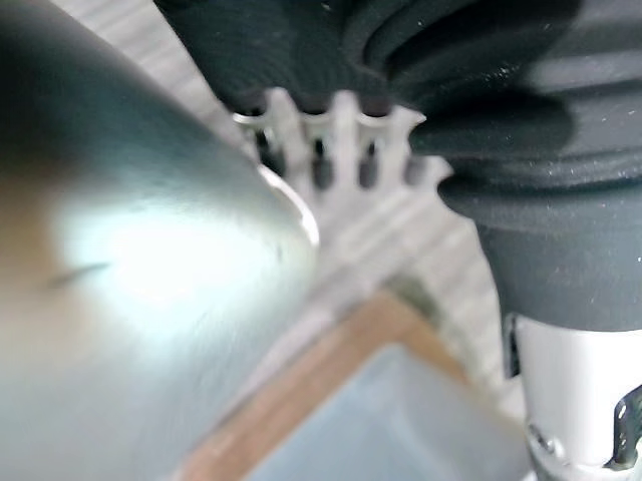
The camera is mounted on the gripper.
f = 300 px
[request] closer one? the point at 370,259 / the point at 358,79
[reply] the point at 358,79
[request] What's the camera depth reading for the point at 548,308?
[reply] 7.0 centimetres
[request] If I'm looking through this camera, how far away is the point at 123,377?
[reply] 7.6 centimetres
